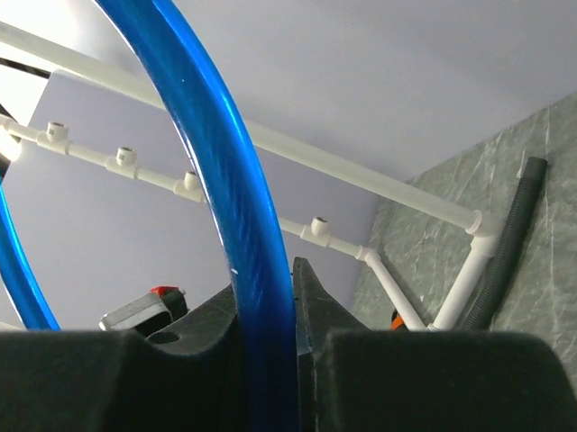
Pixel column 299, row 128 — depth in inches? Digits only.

33.6

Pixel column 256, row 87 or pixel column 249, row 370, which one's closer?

pixel column 249, row 370

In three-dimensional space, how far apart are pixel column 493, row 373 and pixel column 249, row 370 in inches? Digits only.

2.5

